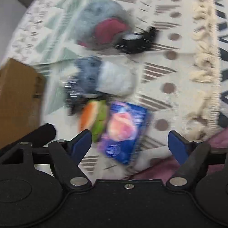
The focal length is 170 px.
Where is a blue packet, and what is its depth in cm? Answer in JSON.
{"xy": [124, 130], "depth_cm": 19.1}
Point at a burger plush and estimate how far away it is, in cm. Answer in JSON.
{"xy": [93, 122], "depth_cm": 19.9}
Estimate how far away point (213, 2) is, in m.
0.215
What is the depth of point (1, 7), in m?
1.106
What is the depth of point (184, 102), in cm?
18.8
